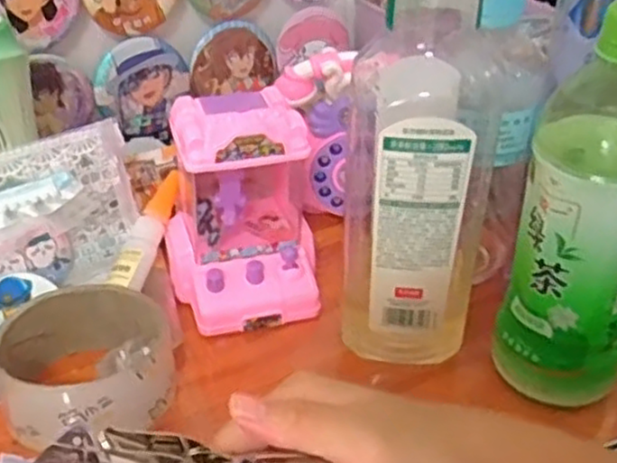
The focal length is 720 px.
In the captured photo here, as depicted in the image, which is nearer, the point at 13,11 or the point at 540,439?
the point at 540,439

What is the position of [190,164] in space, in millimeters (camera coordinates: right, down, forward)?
(-69, -39, 414)

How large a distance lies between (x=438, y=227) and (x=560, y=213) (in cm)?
5.9

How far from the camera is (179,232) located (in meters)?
0.479

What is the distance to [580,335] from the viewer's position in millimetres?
381

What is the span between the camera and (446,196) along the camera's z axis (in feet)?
1.198

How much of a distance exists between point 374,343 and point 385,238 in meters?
0.085

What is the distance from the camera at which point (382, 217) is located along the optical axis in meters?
0.377

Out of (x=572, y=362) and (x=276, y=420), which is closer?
(x=276, y=420)

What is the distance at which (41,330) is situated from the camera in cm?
41.0

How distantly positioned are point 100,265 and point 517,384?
271 mm

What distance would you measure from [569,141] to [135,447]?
0.259m

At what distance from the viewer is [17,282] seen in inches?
17.25

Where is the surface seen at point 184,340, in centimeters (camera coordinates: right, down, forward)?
(-7.8, 6.9, 44.8)

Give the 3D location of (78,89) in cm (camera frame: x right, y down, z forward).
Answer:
(-16.8, -10.3, 50.6)

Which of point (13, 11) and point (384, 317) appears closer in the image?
point (384, 317)

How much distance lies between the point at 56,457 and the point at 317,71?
327 millimetres

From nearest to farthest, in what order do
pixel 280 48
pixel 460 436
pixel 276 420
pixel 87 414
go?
pixel 276 420, pixel 460 436, pixel 87 414, pixel 280 48

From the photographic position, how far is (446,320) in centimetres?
43.2

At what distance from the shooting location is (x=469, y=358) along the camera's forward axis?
45.6 centimetres

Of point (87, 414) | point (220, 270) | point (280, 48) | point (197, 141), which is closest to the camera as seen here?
point (87, 414)

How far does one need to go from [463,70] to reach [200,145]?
0.152m

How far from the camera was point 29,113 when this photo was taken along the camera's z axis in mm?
427
